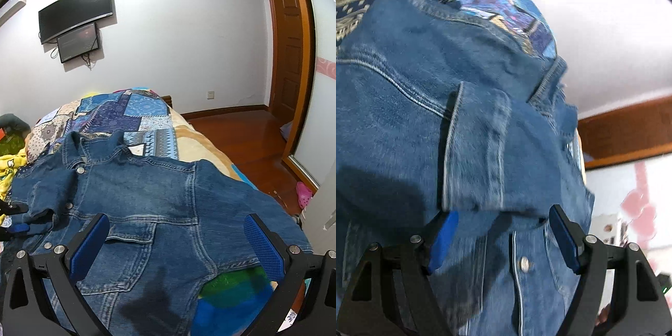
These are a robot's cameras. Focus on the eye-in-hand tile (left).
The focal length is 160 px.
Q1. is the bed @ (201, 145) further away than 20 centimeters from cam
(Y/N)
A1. Y

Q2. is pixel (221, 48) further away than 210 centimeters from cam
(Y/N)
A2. N

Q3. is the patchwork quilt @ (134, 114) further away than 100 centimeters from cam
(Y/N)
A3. N

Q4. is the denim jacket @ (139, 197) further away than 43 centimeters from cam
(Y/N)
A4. N

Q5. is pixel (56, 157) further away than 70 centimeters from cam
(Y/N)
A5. N

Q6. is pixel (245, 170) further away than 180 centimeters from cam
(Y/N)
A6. N

